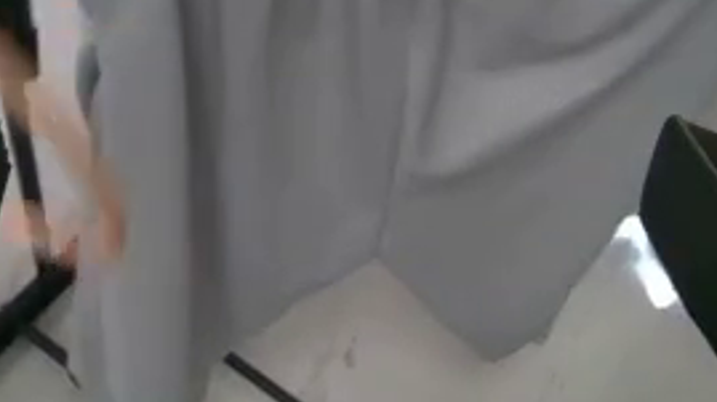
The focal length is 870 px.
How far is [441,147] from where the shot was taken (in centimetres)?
57.7

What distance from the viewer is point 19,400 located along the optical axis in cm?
111.3

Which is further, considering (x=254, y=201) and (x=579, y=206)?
(x=579, y=206)

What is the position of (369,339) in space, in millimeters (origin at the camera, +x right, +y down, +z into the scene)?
(11, 202, 1285)

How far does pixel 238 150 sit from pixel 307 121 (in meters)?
0.046

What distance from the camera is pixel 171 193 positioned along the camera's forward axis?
52.1 centimetres

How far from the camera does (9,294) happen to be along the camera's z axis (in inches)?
46.76

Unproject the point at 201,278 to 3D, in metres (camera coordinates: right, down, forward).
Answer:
(-0.117, 0.056, 0.627)

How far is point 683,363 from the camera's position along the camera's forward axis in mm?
1399

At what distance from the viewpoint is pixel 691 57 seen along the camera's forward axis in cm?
60.0

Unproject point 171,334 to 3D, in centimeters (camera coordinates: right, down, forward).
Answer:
(-14.5, 10.2, 65.4)

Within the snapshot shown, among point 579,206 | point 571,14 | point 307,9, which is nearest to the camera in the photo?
point 307,9

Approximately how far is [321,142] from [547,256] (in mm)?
283

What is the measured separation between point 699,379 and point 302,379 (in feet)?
2.036

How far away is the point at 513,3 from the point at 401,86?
0.079m

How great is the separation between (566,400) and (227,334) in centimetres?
73.1

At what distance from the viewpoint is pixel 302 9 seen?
430 millimetres

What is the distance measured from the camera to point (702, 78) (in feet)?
2.049

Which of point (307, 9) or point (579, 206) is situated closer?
point (307, 9)

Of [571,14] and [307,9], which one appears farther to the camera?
[571,14]

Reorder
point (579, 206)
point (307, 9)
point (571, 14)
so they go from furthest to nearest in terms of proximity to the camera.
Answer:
point (579, 206), point (571, 14), point (307, 9)

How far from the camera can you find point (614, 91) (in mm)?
602

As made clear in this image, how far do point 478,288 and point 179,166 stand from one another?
1.189 feet
